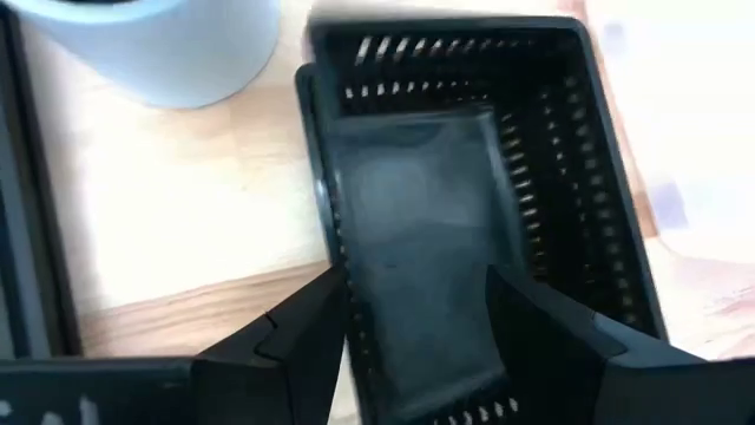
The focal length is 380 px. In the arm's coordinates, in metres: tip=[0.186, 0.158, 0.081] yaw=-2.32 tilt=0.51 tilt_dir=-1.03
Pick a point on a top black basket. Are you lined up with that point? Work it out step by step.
Top black basket: pixel (472, 142)
Going straight down, the gripper lands at: (377, 278)
Offset right in the picture: about 0.051 m
Offset up in the picture: about 0.072 m
Picture right, in the arm's axes = (cos(yaw), sin(yaw)) = (cos(-2.32), sin(-2.32)) = (-0.681, -0.732)
Picture up, in the arm's axes = (-sin(yaw), cos(yaw)) = (0.732, -0.681)
Move = offset right * picture right + offset up * picture up = 0.051 * (-0.681, -0.732) + 0.072 * (0.732, -0.681) = (0.018, -0.086) m
Target = tip + move = (0.186, 0.158) + (0.018, -0.086) = (0.204, 0.072) m
Distance to move = sqrt(0.018^2 + (-0.086)^2) = 0.088 m
Lined up (within 0.02 m)? 0.088 >= 0.02, so no
